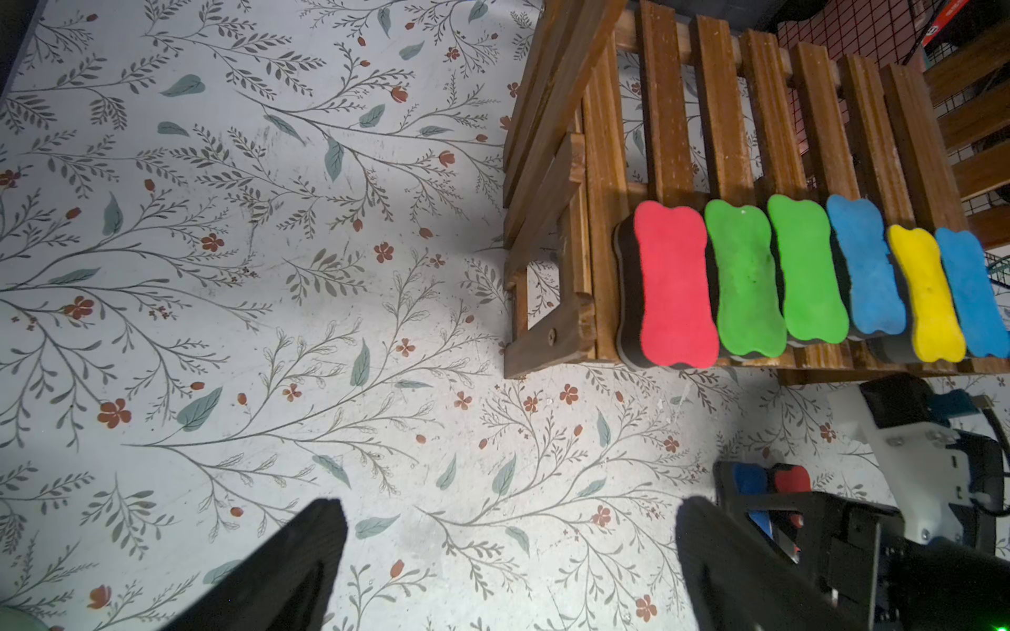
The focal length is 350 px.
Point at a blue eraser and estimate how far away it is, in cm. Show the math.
Pixel: (875, 301)
Opposite edges: (853, 201), (882, 332)
Span in pixels = √((882 − 853)² + (332 − 201)²) = 134 px
Actual span ≈ 6.5 cm
Distance = focal length × actual span ÷ span in pixels = 350 × 6.5 ÷ 134 = 17.0 cm
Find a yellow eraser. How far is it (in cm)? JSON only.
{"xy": [923, 253], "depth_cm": 18.6}
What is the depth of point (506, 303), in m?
0.315
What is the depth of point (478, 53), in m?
0.365
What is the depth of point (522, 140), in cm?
27.1
